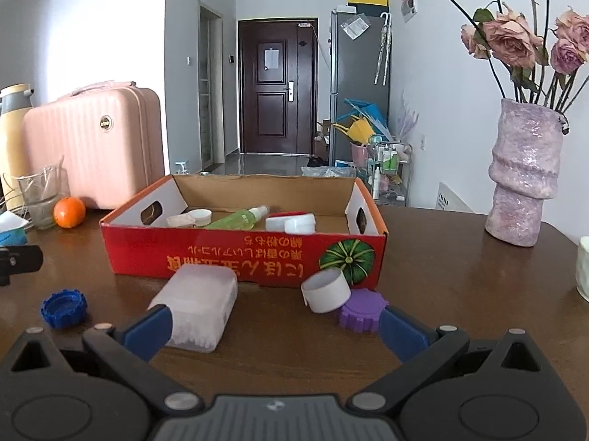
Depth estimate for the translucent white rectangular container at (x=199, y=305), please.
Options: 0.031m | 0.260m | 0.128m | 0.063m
0.260m
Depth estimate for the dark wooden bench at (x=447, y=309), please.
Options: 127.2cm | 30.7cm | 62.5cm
30.7cm
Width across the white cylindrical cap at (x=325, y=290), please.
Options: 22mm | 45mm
45mm
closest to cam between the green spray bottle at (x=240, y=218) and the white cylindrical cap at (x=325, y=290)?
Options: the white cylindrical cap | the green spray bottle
the white cylindrical cap
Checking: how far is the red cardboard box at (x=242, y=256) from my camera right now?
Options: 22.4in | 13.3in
13.3in
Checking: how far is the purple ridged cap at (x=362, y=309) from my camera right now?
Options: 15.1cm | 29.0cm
29.0cm
